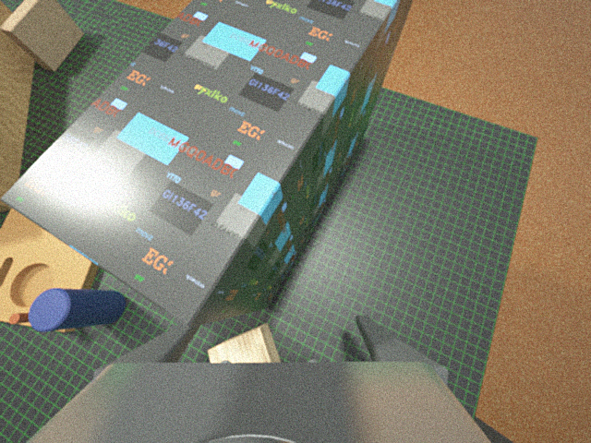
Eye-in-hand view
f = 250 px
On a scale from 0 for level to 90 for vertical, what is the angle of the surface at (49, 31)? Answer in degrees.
90°
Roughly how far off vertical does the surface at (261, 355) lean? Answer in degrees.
89°
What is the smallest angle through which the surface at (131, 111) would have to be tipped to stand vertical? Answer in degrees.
90°
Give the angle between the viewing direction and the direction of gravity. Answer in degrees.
18°
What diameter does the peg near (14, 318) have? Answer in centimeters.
0.8 cm
